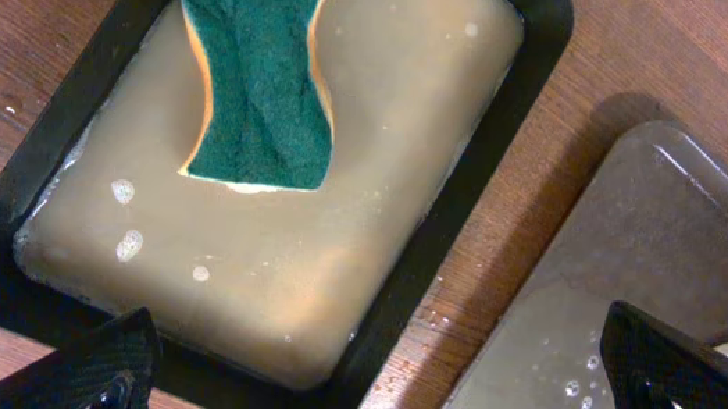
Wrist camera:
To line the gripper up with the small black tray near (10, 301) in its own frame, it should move 16.2 cm left and 6.4 cm down.
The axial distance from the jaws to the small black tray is 7.8 cm.
